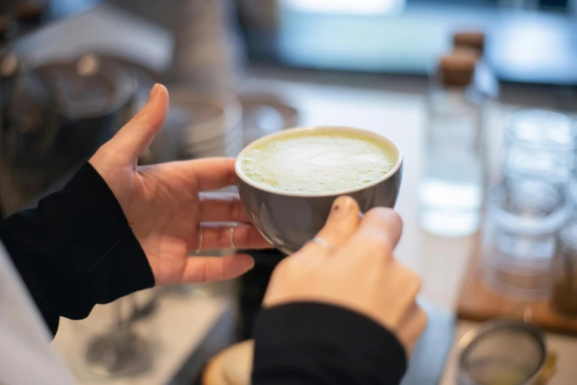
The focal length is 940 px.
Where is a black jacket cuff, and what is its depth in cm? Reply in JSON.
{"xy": [325, 348], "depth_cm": 57.0}
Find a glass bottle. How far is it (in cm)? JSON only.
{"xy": [454, 151], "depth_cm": 113.8}
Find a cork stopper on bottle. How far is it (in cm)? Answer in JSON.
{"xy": [457, 68], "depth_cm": 105.4}
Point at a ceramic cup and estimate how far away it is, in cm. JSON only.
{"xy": [305, 208], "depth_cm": 62.5}
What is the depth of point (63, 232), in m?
0.686
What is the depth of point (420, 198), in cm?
111.5
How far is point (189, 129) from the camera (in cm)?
90.6
